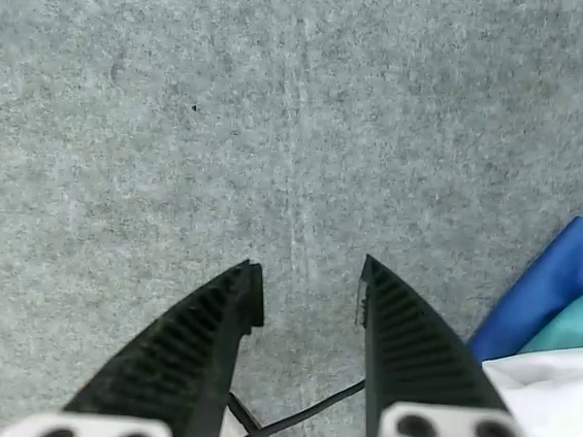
Need the farther of the point at column 449, row 423 and the point at column 540, row 209 from the camera.
the point at column 540, row 209
Distance between the point at column 407, row 203 and the point at column 540, row 209 please
Report lengths in centimeters. Round it.
8 centimetres
How far from the camera would you say the point at column 407, row 203 is? Report lengths in centimeters. Round it.
27 centimetres
How far away does the point at column 42, row 424 sit from the point where this was shot? Report lengths in centimeters. Round it.
7 centimetres
Camera distance of the point at column 98, row 294? Report lengths in centimeters. Round it.
27 centimetres
What's the distance to the point at column 376, row 310 from the camera position? Report lengths in centimeters. Round it.
11 centimetres
Please report the distance between the lens and the point at column 18, row 24. Report lengths in centimeters. Round it.
24 centimetres
